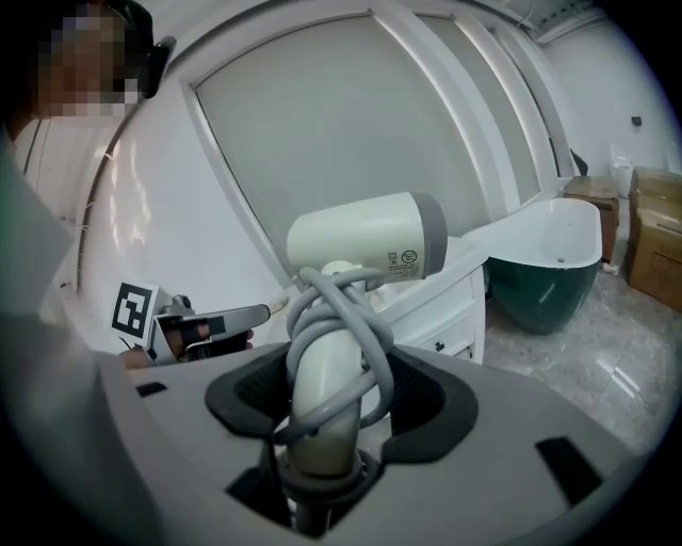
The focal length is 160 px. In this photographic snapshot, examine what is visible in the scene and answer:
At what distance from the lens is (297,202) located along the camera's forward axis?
899 mm

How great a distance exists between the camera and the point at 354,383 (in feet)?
0.24

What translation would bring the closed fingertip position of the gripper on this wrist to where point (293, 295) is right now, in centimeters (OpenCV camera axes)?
(-24.6, 9.4, 74.0)

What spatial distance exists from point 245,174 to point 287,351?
112.3cm

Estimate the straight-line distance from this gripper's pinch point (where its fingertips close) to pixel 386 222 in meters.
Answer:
0.10

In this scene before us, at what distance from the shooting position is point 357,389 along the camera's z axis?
70 millimetres

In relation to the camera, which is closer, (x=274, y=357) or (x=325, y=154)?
(x=274, y=357)

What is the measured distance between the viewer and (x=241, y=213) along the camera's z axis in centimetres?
81.7

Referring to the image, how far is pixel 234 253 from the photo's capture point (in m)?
0.81

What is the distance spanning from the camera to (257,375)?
2.49 inches

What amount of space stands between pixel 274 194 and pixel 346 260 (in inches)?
38.02

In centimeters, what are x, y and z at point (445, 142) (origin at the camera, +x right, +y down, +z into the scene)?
(73.3, -87.6, 82.3)

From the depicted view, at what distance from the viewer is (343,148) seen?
81.8 cm

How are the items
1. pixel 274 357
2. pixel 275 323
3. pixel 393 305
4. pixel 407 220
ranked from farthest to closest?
1. pixel 275 323
2. pixel 393 305
3. pixel 407 220
4. pixel 274 357

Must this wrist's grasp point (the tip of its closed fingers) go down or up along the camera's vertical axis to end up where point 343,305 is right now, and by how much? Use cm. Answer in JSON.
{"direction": "up", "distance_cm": 3.4}

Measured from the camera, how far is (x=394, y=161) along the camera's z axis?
85.0 cm

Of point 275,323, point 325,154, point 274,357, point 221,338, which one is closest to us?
point 274,357

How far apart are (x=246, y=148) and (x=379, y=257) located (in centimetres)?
116.8

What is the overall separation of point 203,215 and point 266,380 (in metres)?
1.07

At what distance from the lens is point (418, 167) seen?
864mm

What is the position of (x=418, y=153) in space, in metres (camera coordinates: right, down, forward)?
(0.498, -0.739, 0.839)

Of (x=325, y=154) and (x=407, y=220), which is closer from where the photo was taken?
(x=407, y=220)

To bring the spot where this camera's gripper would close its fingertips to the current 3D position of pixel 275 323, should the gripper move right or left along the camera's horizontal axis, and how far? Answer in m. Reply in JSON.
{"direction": "left", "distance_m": 0.295}

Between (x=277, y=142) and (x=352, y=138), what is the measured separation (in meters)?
0.45

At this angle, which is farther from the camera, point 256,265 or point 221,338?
point 256,265

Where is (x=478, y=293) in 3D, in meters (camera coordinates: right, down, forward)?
(0.436, 0.079, 0.411)

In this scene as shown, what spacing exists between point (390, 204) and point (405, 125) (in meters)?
1.17
